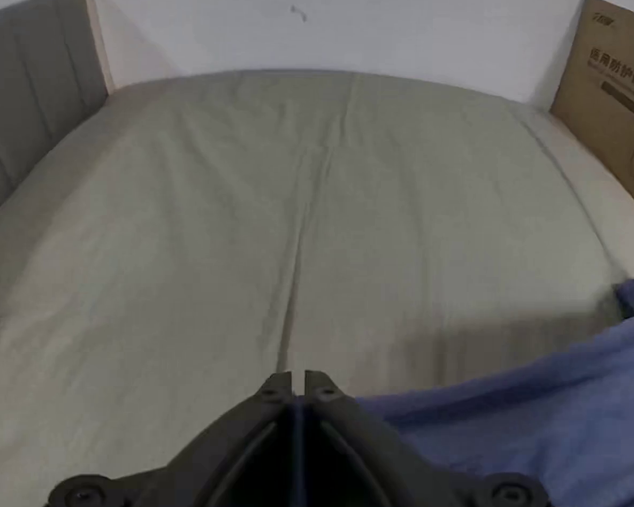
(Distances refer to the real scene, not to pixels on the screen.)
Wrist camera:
The spot at pixel (245, 346) and the spot at pixel (336, 352): distance?
They're about 3.0 inches apart.
The spot at pixel (446, 368) and the spot at pixel (529, 240): distance?
They're about 9.4 inches apart.
The spot at pixel (179, 201) and the spot at pixel (270, 157): distance?
They're about 5.9 inches apart.
What's the camera depth reading for the spot at pixel (270, 157)?
That's 16.9 inches.
